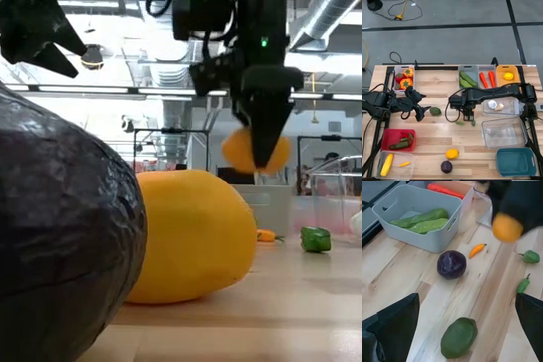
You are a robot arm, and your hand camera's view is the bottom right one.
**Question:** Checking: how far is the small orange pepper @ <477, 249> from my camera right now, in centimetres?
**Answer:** Approx. 40.8 cm

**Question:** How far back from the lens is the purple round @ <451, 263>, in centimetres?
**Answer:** Approx. 33.2 cm

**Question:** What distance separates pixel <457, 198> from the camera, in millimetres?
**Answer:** Approx. 416 mm

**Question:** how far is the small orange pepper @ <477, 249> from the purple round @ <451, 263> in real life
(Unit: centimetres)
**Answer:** Approx. 10.8 cm

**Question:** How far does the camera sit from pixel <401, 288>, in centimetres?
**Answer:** Approx. 35.9 cm

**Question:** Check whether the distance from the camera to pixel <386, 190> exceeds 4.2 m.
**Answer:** No

